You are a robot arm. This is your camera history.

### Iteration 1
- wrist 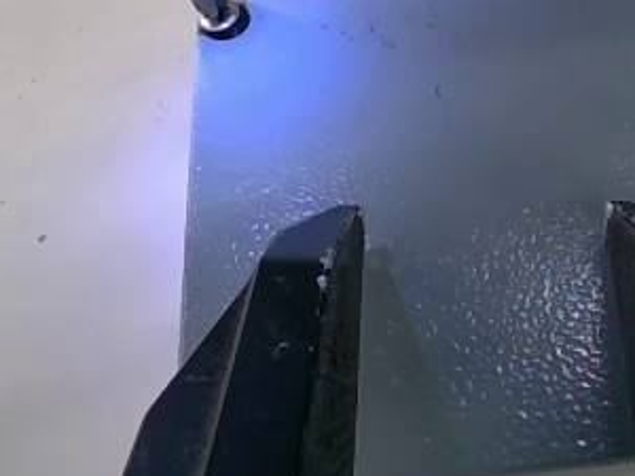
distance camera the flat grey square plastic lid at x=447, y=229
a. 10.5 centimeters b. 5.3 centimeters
a
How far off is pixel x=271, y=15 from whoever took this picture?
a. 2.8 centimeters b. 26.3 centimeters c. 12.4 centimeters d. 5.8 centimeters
c

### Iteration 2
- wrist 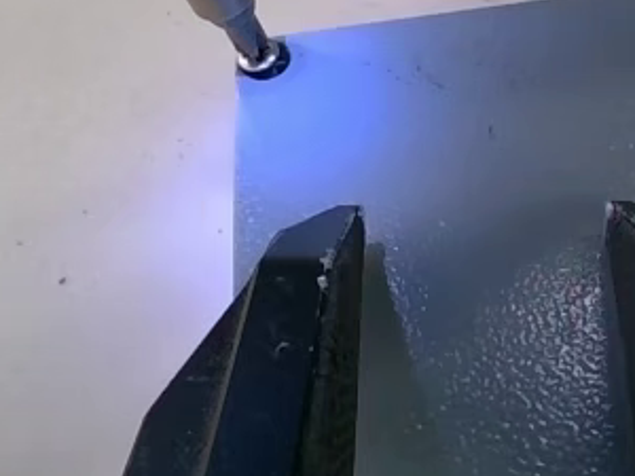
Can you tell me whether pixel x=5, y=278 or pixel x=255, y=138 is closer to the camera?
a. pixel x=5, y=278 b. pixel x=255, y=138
b
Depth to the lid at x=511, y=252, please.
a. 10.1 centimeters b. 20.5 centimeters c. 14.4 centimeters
a
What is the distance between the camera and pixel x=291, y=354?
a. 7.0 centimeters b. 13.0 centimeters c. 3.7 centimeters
a
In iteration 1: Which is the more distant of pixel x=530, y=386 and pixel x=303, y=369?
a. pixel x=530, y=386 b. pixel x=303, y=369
a
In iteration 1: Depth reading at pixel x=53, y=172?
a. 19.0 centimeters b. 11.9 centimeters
a
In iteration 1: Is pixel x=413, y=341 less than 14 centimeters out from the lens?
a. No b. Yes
b
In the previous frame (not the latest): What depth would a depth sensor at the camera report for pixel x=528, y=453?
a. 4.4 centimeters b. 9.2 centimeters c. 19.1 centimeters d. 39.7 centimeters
b
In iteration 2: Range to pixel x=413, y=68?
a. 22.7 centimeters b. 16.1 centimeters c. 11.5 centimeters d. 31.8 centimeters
c
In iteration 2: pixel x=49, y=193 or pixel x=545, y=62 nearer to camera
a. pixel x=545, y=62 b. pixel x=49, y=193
a
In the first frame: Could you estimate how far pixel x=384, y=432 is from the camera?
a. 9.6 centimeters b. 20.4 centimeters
a
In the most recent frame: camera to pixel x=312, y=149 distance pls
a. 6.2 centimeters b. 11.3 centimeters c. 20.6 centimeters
b
